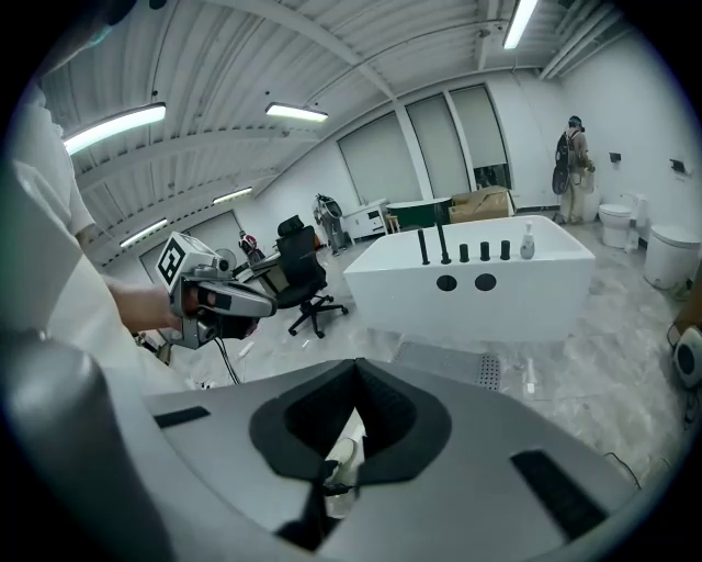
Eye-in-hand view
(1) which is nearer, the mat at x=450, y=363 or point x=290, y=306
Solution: mat at x=450, y=363
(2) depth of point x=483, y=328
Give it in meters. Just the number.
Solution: 0.84
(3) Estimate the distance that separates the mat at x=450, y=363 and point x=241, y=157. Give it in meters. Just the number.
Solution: 4.69
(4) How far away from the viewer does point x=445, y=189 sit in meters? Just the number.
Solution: 2.96
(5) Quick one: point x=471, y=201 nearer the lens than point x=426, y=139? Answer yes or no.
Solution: Yes.
